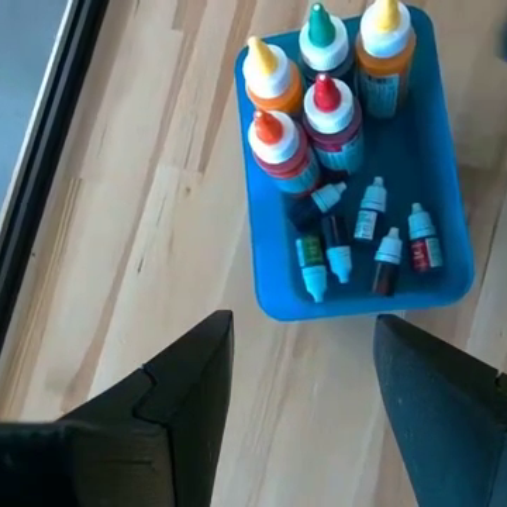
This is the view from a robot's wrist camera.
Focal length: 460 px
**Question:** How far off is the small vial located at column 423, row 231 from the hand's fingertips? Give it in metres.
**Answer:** 0.218 m

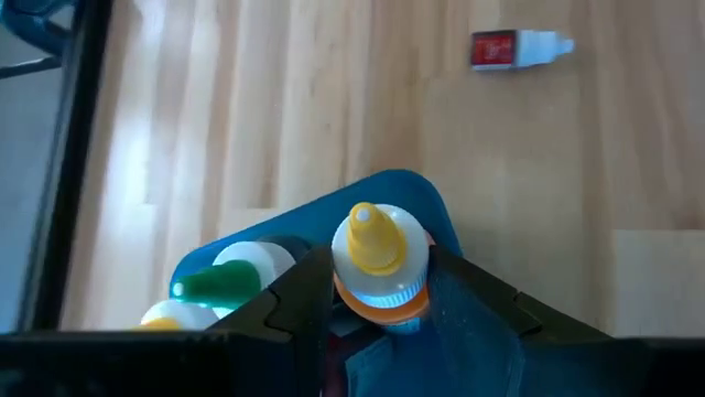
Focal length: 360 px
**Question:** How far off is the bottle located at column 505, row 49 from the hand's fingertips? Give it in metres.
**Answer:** 0.139 m

